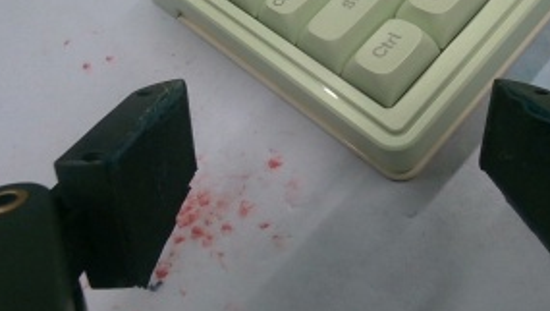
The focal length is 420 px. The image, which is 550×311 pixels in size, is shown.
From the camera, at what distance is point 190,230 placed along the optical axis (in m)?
0.143

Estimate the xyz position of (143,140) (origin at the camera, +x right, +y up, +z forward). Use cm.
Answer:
(-2.5, 0.3, 8.4)

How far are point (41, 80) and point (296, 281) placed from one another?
15.6 centimetres

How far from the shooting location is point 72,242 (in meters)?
0.077

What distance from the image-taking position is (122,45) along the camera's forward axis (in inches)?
7.62

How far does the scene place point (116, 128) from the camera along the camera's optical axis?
0.277ft

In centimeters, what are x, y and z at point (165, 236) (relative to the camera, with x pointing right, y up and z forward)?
(-2.3, -1.7, 9.3)

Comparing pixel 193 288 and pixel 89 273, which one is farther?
pixel 193 288

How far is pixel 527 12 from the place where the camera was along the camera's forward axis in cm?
10.9

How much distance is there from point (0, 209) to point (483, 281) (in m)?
0.107

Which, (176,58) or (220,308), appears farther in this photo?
(176,58)

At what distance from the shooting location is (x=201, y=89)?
166 millimetres

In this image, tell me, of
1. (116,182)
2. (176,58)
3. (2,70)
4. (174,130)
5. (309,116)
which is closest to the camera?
(116,182)

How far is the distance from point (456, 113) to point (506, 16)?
3.0cm

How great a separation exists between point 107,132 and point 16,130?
0.451ft

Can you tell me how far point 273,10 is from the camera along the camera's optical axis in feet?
0.417

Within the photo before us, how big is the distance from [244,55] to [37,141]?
0.102 metres

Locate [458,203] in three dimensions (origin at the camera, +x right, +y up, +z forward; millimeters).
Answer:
(52, -14, 115)

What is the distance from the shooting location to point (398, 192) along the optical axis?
123 mm

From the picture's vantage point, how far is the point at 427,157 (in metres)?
0.118

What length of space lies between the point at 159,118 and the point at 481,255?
0.088 meters

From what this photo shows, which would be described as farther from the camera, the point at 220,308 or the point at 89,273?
the point at 220,308

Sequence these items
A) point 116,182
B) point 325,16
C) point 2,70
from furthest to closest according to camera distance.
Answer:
point 2,70
point 325,16
point 116,182
